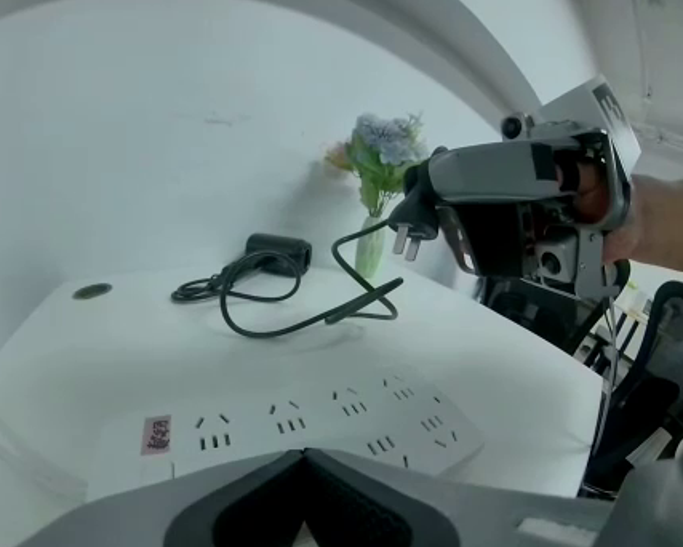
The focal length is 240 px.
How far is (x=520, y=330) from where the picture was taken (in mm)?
420

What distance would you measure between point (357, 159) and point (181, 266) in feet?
1.332

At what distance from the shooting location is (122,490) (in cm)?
5.6

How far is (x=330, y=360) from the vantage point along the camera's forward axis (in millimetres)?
232

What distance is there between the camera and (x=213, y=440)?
3.76 inches

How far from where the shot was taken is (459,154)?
0.116 meters

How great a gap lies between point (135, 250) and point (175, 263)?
0.279 feet

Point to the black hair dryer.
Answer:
[274, 253]

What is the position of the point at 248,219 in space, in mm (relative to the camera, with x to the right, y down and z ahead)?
(-195, -121, 501)

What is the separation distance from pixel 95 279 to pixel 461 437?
59.7 centimetres

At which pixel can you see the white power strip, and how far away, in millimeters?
[322, 421], 125 millimeters

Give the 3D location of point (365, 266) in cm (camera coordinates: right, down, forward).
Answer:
(5.3, -1.6, 53.9)

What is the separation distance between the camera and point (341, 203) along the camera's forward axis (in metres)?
0.620

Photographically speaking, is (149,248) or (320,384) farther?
(149,248)

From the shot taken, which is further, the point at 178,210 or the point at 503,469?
the point at 178,210

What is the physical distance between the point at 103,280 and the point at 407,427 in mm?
534

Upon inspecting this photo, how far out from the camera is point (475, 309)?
0.477 m

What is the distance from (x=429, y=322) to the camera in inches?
14.70

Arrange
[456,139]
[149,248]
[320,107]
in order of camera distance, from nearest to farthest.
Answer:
[149,248] → [320,107] → [456,139]
